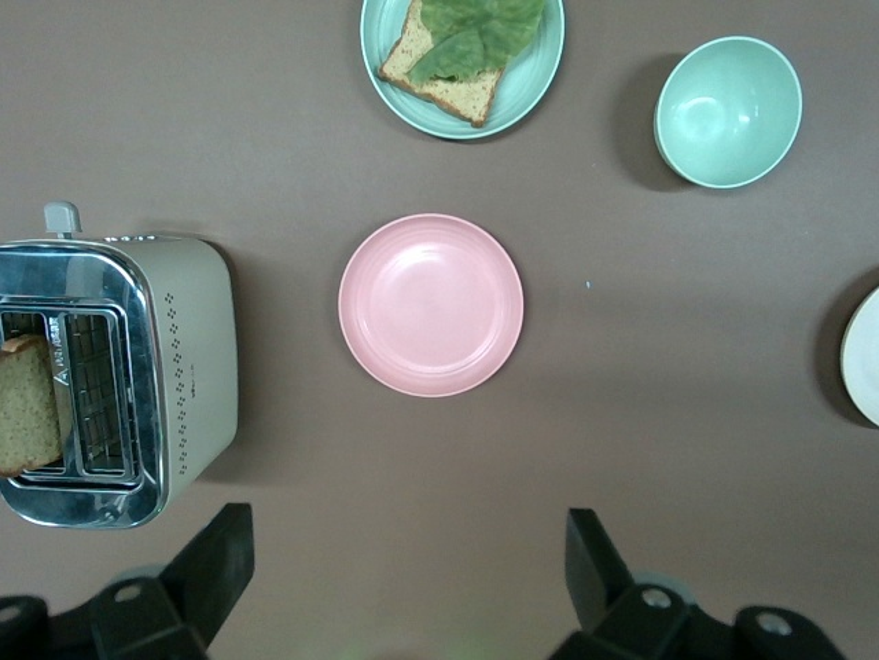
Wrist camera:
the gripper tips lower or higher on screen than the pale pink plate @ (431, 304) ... lower
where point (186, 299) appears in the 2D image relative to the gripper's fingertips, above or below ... above
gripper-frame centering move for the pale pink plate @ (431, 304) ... 0.4 centimetres to the left, then 5.9 centimetres up
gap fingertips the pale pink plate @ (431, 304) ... 43.9 centimetres
